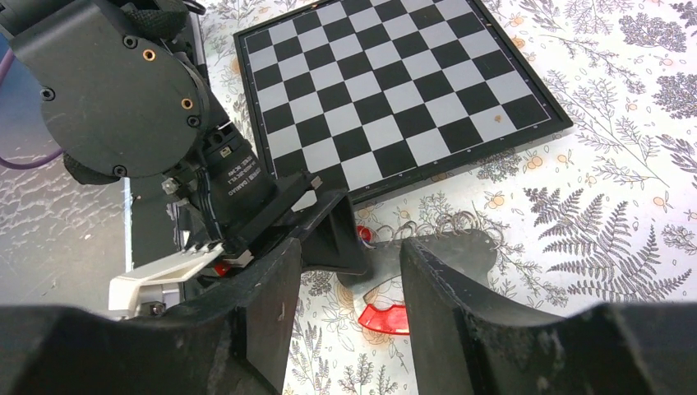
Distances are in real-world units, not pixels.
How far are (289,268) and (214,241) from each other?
12.1 centimetres

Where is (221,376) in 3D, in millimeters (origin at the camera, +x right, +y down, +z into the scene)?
(-23, 31, 62)

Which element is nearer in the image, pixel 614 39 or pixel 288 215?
pixel 288 215

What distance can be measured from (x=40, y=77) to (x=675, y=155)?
0.489 metres

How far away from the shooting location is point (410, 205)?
0.367 meters

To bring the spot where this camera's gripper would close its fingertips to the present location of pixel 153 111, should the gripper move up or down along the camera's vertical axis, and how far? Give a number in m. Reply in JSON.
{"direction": "up", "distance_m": 0.066}

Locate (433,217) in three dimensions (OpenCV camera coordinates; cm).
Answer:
(8.2, 1.6, 35.7)

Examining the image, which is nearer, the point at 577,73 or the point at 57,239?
the point at 577,73

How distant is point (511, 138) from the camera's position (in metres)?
0.354

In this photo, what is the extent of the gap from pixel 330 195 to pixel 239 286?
0.180m

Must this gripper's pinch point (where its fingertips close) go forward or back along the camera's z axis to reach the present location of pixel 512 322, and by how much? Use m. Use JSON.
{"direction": "back", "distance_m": 0.086}

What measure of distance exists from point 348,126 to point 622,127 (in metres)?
0.283

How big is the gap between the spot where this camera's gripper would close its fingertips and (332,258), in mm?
129

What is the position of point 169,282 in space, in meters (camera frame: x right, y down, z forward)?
(-0.102, 0.045, 0.197)

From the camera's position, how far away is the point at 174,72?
187 mm

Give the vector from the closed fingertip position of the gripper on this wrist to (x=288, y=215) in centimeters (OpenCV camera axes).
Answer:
(-4.4, -0.8, 10.6)

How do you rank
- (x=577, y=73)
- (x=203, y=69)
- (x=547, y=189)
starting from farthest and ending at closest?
(x=203, y=69) → (x=577, y=73) → (x=547, y=189)

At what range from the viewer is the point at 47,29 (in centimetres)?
16.5

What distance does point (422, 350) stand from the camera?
0.105 metres

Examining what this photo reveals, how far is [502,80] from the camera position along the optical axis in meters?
0.385

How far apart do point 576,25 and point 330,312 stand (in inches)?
17.19

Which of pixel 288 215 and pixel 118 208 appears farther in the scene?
pixel 118 208

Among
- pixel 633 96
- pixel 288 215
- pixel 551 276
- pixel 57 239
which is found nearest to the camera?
pixel 288 215

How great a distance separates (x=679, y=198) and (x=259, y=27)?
52.2 centimetres

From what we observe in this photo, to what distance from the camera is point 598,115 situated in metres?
0.369

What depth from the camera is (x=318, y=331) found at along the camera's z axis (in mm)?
332

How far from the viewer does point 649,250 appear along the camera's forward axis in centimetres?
30.8
